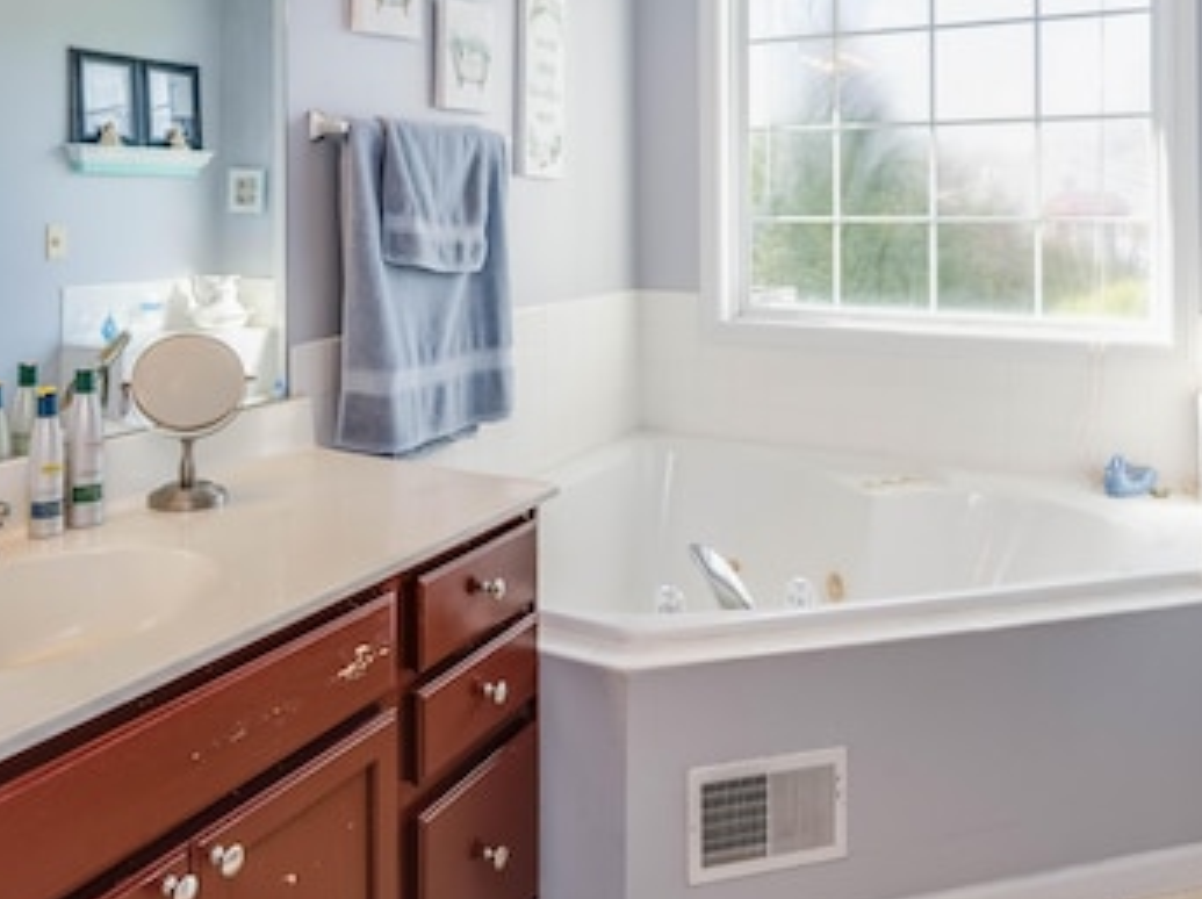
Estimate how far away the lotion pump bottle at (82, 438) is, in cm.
169.8
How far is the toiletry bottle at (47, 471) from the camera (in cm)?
164.7
